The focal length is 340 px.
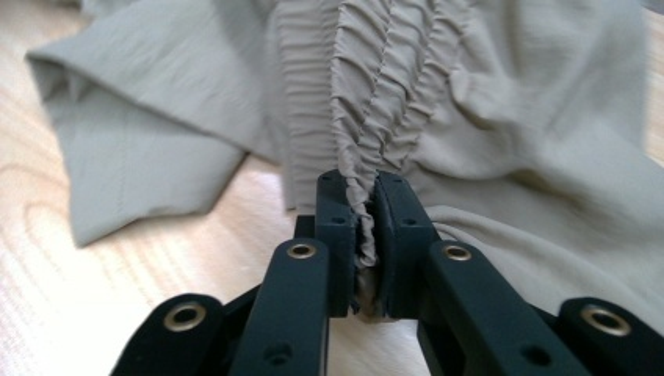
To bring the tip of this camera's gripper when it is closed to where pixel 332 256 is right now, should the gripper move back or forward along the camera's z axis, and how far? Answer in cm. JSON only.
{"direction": "back", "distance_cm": 3.4}

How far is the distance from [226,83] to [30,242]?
0.09m

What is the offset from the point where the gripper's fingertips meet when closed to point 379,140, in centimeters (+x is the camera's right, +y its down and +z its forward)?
(0.9, -2.4, 1.4)

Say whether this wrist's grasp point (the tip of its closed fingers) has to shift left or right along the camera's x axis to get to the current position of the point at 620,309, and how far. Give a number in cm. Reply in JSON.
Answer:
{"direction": "right", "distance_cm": 4.1}

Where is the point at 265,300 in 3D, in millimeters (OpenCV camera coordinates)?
(-11, 19, 58)

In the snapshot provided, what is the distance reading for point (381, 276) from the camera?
0.280ft

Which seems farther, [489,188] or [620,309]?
[489,188]

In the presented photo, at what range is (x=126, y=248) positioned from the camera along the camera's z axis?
11.9 centimetres

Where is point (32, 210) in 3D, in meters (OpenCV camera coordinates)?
(-0.108, 0.008, 0.122)

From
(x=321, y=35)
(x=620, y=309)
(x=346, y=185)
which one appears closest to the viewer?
(x=620, y=309)

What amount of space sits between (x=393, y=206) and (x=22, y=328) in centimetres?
11.8

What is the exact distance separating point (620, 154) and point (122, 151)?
213mm

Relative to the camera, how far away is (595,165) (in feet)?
0.48

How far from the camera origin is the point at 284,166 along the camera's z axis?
5.12 inches

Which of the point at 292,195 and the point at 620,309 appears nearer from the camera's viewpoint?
the point at 620,309

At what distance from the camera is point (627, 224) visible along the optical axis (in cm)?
12.7

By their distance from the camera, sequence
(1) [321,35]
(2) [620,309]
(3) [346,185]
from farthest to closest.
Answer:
1. (1) [321,35]
2. (3) [346,185]
3. (2) [620,309]

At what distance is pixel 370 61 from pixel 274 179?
0.06m

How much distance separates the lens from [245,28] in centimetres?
16.2

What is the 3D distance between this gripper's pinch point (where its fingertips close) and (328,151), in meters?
0.03

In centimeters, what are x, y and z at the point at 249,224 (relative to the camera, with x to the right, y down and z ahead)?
(-2.7, 1.2, 11.3)

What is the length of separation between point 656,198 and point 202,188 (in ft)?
0.57

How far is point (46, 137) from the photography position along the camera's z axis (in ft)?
0.45

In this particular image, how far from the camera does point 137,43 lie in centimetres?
14.0

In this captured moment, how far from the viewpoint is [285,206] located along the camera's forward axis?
12.1 cm

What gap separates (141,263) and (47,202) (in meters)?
0.04
